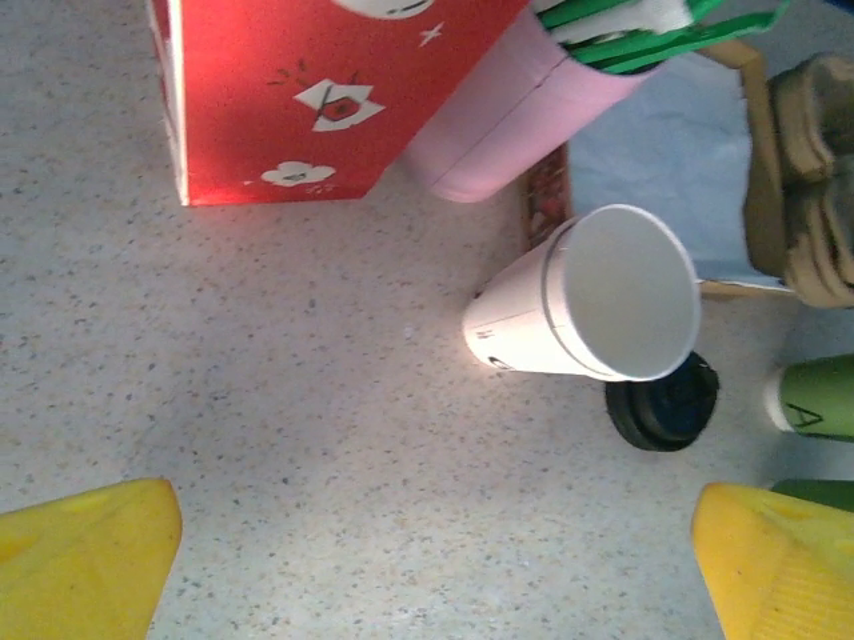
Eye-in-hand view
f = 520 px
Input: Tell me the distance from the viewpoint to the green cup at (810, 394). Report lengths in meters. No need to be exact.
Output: The depth is 0.42 m.
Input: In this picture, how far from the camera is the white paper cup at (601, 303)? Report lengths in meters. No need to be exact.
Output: Looks like 0.25 m.
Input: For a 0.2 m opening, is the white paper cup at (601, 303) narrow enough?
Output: yes
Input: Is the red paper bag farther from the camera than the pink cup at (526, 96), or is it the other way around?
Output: The more distant is the pink cup.
